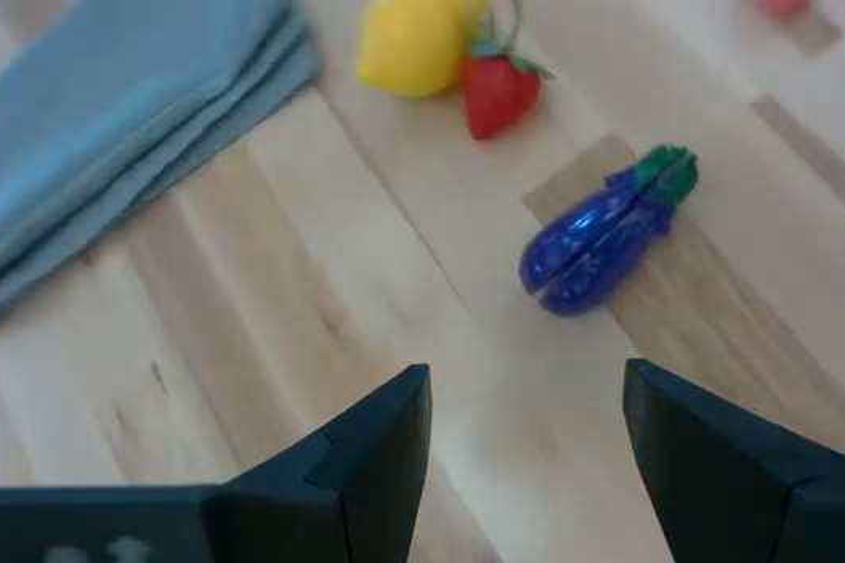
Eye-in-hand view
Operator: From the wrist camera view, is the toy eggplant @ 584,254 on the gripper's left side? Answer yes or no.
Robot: no
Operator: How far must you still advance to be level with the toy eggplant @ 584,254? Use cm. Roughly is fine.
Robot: 7
